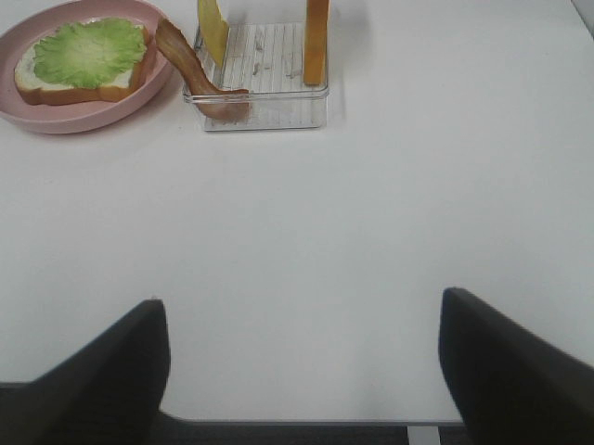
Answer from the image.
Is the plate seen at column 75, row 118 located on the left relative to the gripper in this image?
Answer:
yes
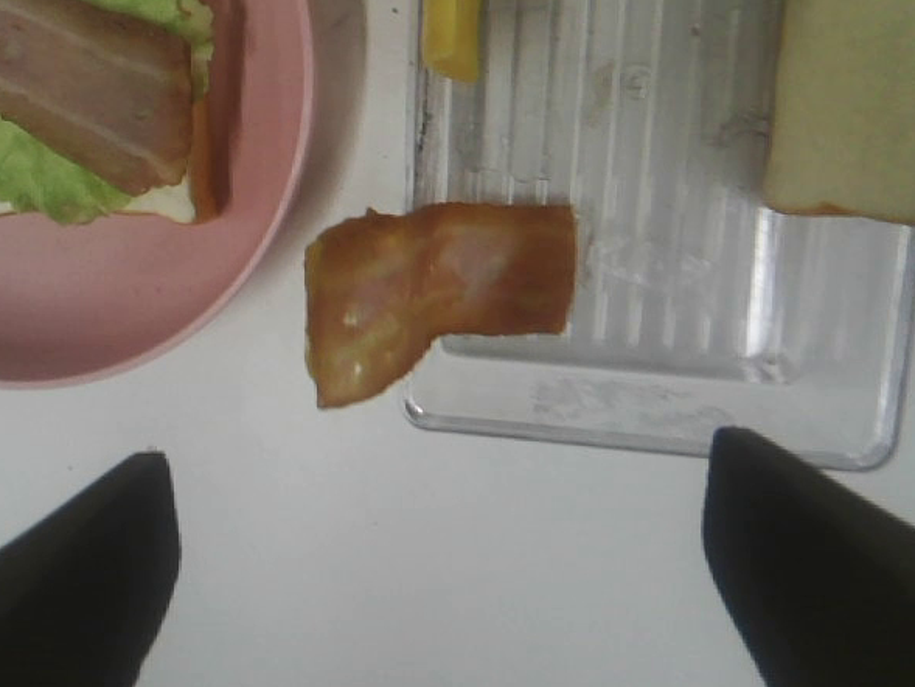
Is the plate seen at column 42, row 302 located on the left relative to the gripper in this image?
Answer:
yes
